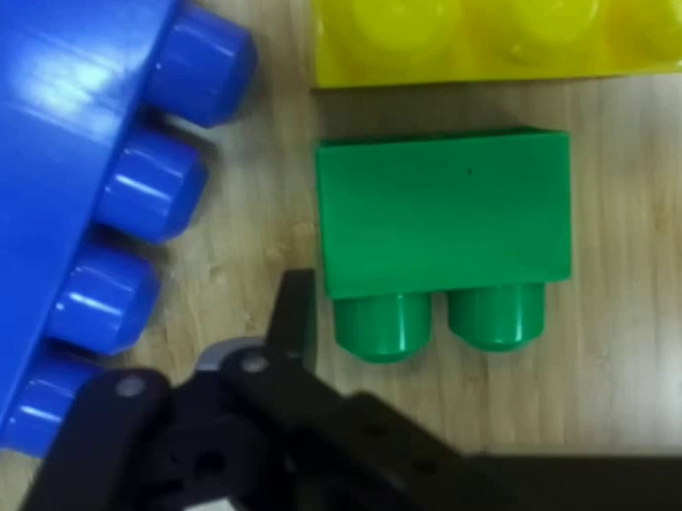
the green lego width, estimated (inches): 2.4
